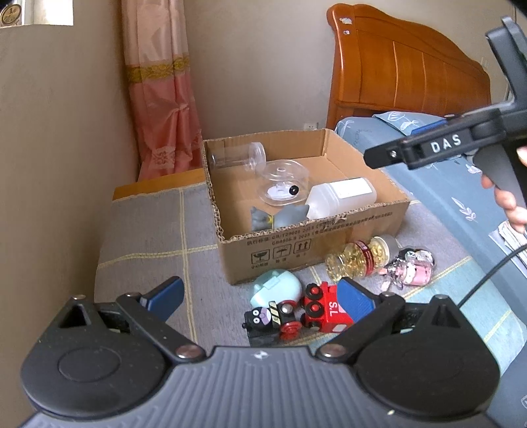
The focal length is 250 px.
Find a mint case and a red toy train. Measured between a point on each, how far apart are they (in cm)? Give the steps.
Mint case: pixel (277, 288), depth ~ 25.1 cm
Red toy train: pixel (324, 308), depth ~ 22.8 cm
Difference in the image plane ~ 4.9 cm
Depth difference = 25.1 - 22.8 = 2.3 cm
Total distance = sqrt(difference in the image plane**2 + depth difference**2) = sqrt(4.9**2 + 2.3**2) = 5.4 cm
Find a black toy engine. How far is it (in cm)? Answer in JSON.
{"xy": [268, 318], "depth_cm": 20.0}
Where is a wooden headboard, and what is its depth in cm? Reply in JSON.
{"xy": [405, 69], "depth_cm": 97.4}
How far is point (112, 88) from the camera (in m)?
0.533
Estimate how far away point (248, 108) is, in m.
1.128
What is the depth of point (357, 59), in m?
0.904
